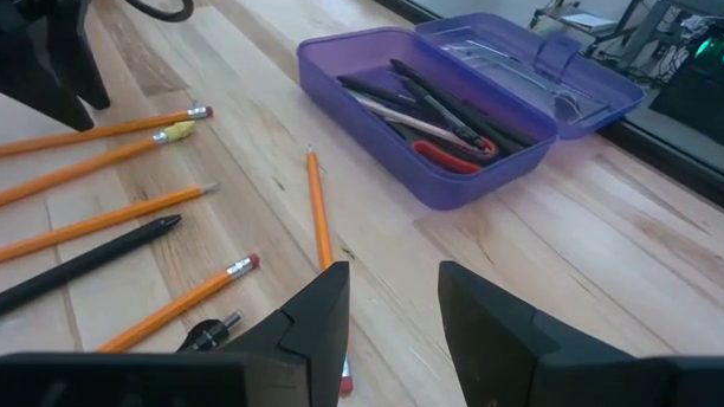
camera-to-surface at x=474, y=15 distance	48 cm
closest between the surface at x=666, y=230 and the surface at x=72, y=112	the surface at x=72, y=112
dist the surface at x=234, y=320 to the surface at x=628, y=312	23 cm
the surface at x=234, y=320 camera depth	20 cm
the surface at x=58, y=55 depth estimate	27 cm
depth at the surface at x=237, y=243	24 cm
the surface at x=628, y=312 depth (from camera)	24 cm
